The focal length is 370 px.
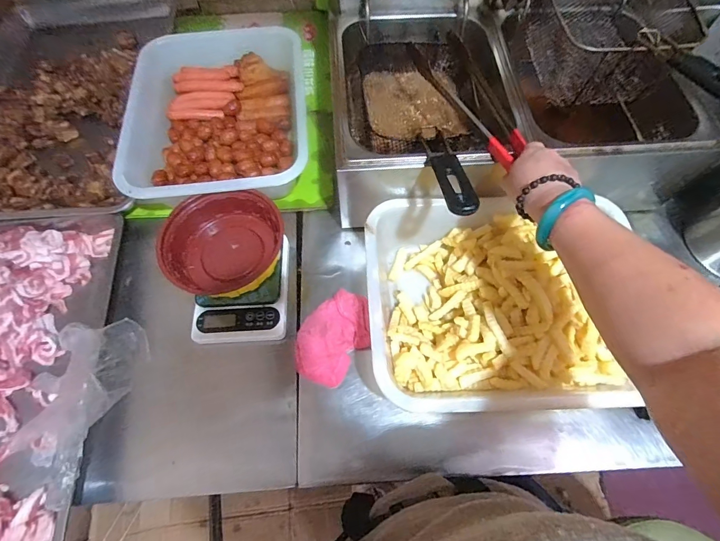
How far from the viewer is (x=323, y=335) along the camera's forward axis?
52.5 centimetres

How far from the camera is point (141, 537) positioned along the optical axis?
1040 millimetres

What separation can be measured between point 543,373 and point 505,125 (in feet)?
1.12

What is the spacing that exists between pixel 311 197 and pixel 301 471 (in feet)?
1.40

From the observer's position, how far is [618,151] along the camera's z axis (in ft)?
1.66

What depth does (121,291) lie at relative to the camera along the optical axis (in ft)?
1.85

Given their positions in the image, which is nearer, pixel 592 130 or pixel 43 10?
pixel 592 130

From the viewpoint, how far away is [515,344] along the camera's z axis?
0.46 m

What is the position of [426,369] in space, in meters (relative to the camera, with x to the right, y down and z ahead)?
(0.086, 0.128, 0.478)

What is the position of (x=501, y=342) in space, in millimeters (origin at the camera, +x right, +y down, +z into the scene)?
(174, 88, 456)

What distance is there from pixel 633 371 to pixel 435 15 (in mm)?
626

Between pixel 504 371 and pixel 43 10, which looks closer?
pixel 504 371

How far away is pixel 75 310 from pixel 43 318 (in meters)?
0.04

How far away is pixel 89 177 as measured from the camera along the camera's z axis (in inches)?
24.96

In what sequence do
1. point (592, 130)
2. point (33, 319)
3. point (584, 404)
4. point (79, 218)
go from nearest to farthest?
1. point (584, 404)
2. point (33, 319)
3. point (79, 218)
4. point (592, 130)

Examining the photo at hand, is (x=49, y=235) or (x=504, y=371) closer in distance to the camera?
(x=504, y=371)

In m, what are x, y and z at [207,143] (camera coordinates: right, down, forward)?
(-0.270, -0.225, 0.655)

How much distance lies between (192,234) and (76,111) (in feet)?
1.36

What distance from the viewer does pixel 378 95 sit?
655 millimetres

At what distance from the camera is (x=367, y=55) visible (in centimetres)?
66.1

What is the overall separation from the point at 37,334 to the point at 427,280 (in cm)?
57.2

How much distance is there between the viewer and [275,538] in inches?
43.31

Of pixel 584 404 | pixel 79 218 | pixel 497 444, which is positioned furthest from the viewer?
pixel 79 218
